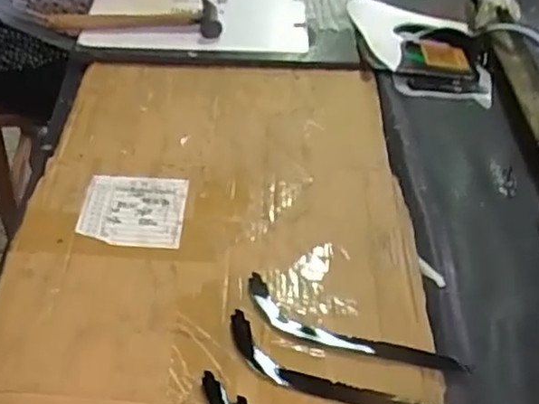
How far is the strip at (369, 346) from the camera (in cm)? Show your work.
Endpoints: (248, 278), (466, 372)
True size ≈ 21.5 cm
Size in the image = √((466 − 248)² + (372 − 278)²) = 237 px
Focal length ≈ 660 px
Distance = focal length × true size ÷ size in the image = 660 × 21.5 ÷ 237 = 59.9 cm
